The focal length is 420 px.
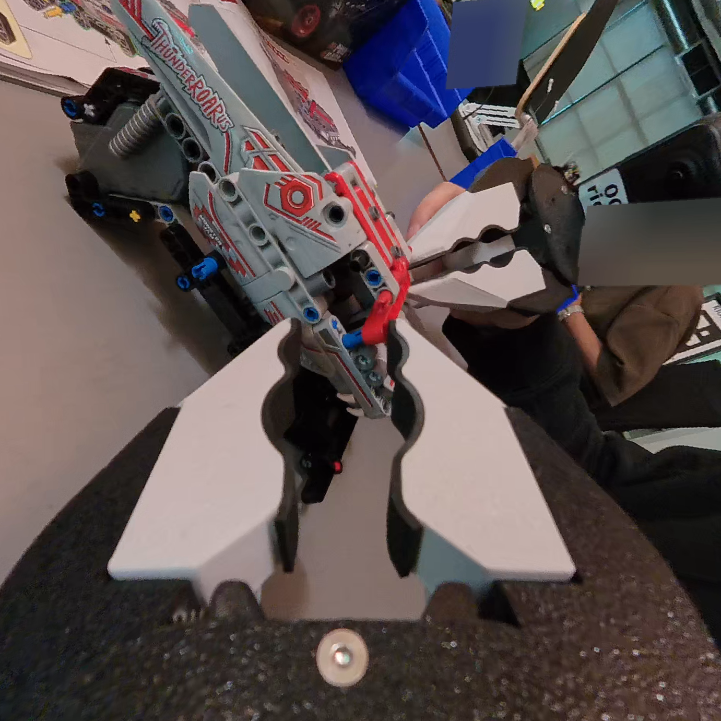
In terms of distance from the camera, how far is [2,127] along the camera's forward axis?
0.15m

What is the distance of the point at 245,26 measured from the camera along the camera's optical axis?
29.9 cm

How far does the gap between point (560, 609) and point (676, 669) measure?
13 mm

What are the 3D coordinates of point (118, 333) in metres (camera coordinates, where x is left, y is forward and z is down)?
(0.092, 0.156, -0.010)

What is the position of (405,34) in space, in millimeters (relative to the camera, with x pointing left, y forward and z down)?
(-45, 454, -344)

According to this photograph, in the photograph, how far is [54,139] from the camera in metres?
0.17

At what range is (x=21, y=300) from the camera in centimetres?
13.3

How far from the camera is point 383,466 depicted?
262 millimetres

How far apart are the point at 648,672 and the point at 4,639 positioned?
8.2cm

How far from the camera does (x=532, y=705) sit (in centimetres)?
4.6

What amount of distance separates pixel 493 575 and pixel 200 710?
0.04 metres

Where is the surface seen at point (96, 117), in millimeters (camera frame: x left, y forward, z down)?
(96, 150, -87)

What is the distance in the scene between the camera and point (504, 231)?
0.23 m

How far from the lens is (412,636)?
0.05m

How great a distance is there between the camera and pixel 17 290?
0.439ft
